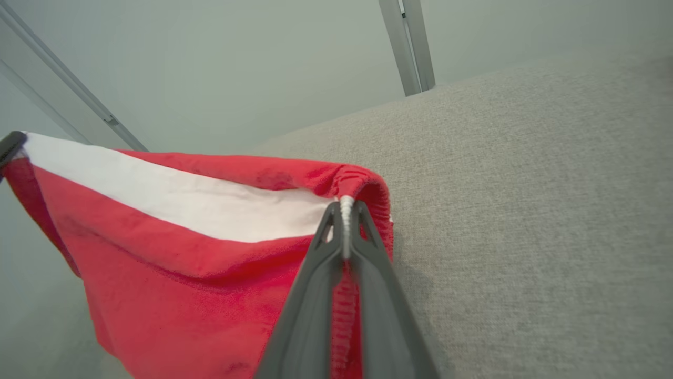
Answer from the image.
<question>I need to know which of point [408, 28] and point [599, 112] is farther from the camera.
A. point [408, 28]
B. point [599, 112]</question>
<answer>A.</answer>
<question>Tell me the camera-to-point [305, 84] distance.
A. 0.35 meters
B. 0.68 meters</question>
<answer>B.</answer>
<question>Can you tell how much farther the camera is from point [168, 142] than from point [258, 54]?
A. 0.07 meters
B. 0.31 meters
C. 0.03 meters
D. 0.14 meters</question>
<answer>B.</answer>
